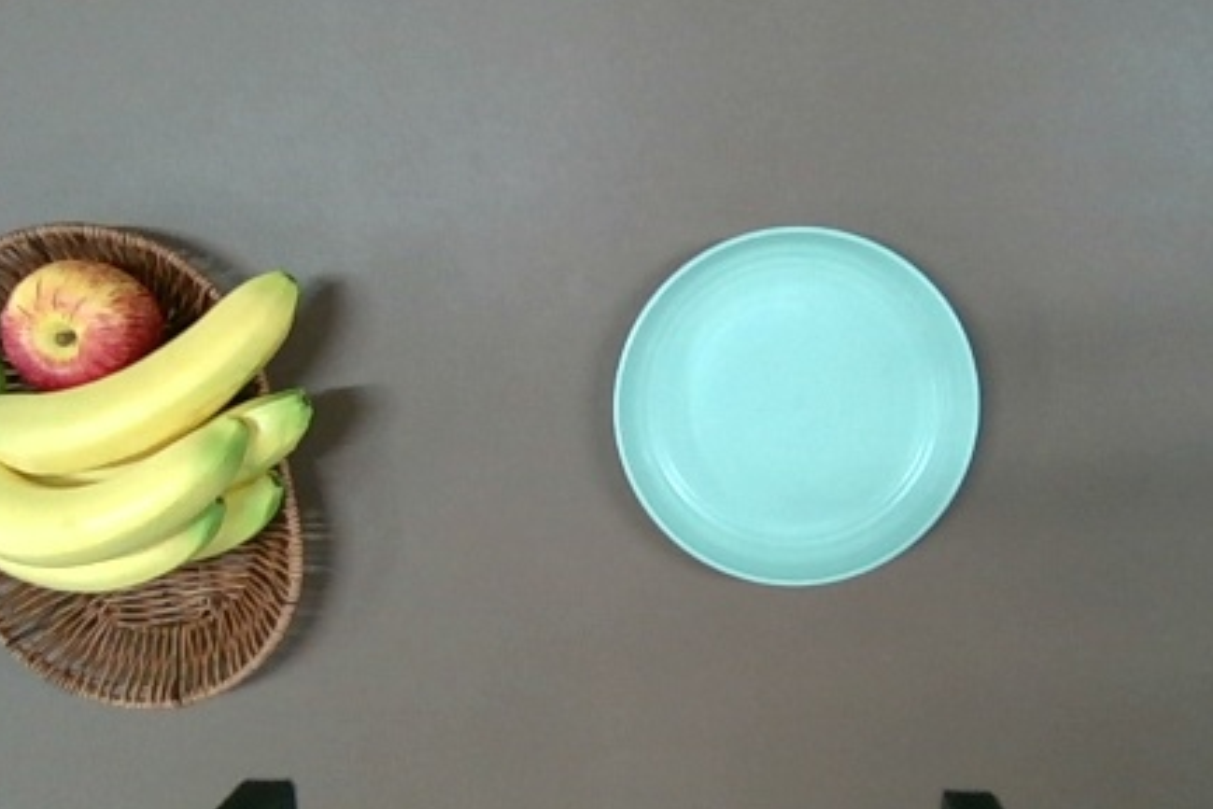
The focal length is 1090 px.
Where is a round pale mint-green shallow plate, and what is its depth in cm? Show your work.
Pixel: (796, 393)
Edges: (614, 405), (979, 405)
Apparent size = 979 − 614 = 365 px
Real size ≈ 20.0 cm
Depth = focal length × real size / apparent size = 1090 × 20.0 / 365 = 59.7 cm
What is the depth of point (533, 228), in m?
0.605
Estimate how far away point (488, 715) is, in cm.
66.1
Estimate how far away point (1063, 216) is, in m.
0.594
